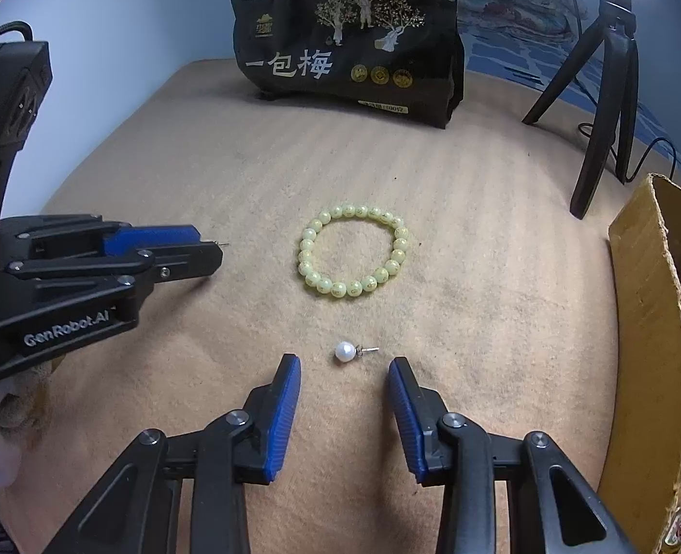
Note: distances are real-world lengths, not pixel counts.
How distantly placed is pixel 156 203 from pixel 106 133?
1.020ft

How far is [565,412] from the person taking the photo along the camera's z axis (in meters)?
0.101

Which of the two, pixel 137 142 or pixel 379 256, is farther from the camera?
pixel 137 142

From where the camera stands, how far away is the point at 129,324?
3.51 inches

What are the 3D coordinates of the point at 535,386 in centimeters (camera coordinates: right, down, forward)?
(9.2, 5.1, 11.1)

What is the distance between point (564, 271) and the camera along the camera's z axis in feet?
0.463

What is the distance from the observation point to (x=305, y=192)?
191 millimetres

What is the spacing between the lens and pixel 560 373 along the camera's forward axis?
11.1 cm

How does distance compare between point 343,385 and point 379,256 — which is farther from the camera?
point 379,256

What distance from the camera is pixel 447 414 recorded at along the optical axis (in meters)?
0.072

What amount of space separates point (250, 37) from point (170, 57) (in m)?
0.293

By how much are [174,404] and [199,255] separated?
7.8 centimetres

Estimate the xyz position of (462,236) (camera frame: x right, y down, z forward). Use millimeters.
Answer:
(70, -23, 160)

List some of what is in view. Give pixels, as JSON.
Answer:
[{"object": "cardboard box", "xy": [647, 335]}, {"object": "yellow bead bracelet", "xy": [338, 290]}]

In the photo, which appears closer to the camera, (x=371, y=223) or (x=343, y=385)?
(x=343, y=385)

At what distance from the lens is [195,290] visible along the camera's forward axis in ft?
0.522

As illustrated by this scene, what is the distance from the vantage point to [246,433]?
67mm
